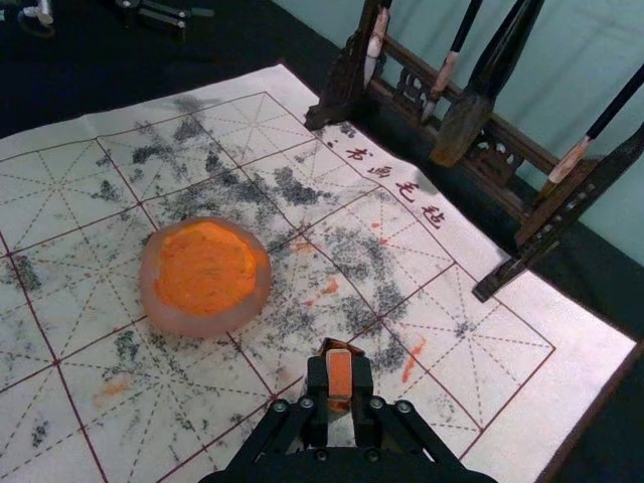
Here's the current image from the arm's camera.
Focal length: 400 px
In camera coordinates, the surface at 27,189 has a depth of 12.8 inches.
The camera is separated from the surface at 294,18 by 23.6 inches.
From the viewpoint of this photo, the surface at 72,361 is 9.8 inches away.
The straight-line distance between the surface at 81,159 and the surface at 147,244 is 5.0 inches.
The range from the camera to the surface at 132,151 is 14.7 inches.
